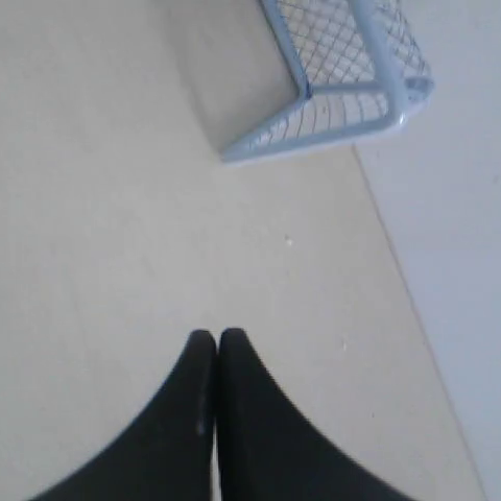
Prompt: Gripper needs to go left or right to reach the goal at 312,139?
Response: right

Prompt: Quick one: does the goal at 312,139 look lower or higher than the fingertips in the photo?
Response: higher

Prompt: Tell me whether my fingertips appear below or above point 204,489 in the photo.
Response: above

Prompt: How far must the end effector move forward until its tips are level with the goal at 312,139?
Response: 13.3 centimetres

